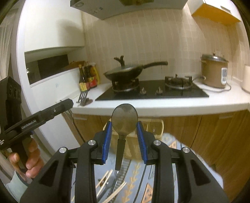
- the spot at pixel [161, 148] depth from viewpoint: 6.9 centimetres
- the dark spoon located at [124, 120] depth from viewpoint: 12.0 centimetres
- the spot at pixel [127, 93] depth from viewpoint: 65.2 centimetres
- the spot at pixel [43, 137] depth from viewpoint: 51.0 centimetres
- the spot at pixel [106, 81] depth from viewpoint: 110.2 centimetres
- the spot at pixel [158, 89] depth from viewpoint: 62.1 centimetres
- measured depth of the spot at pixel [69, 32]: 69.4 centimetres
